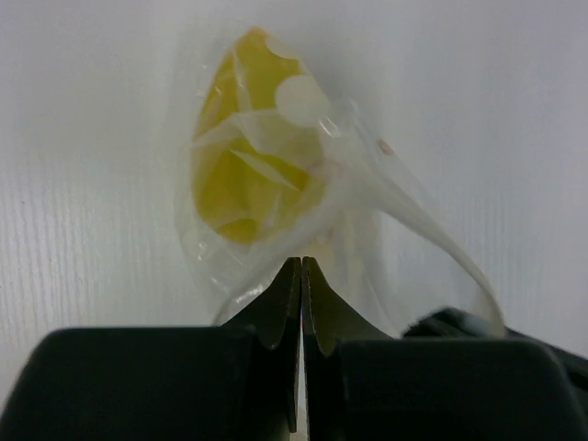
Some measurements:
<question>What's the fingertip-to-target distance if the target is the bag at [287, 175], in millimeters?</question>
<answer>64</answer>
<question>Does the TCP fall short of the yellow fake food after 46 mm along its heading?</question>
<answer>Yes.</answer>
<question>aligned with the yellow fake food within 10 mm?</question>
<answer>No.</answer>
